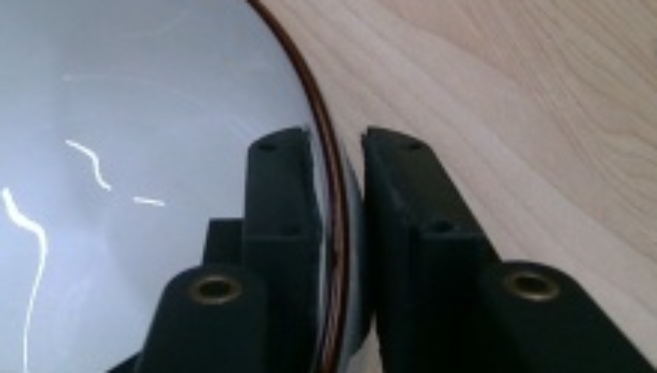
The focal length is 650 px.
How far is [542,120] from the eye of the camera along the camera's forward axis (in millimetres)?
247

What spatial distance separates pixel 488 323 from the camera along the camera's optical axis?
0.231ft

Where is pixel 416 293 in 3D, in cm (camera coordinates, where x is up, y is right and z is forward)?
(-1.2, 1.0, 7.9)

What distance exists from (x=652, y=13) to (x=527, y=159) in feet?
0.287

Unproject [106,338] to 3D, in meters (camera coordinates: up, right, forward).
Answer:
(-0.038, -0.056, 0.162)

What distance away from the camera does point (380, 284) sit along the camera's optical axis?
0.089m

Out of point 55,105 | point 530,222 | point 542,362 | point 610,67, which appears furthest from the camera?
point 610,67

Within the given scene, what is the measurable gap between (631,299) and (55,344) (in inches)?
7.31

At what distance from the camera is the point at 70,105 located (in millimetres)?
164

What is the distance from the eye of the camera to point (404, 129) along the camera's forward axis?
23.9 centimetres

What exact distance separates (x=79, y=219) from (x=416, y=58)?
0.456 ft

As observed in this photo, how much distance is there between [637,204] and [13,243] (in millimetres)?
208

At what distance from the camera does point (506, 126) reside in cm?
24.4

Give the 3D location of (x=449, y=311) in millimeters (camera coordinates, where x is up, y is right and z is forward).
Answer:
(-15, 14, 79)

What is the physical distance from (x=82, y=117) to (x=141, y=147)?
0.018m

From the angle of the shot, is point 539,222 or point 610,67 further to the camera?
point 610,67

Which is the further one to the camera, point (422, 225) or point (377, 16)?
point (377, 16)

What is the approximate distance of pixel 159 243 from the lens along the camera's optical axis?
16.6cm

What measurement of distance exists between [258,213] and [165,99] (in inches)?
3.55

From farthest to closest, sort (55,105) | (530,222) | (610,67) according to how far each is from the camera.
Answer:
(610,67) > (530,222) > (55,105)

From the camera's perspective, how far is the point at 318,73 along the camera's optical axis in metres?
0.243

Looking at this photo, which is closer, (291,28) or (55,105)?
(55,105)

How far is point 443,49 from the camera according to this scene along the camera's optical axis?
0.820 ft
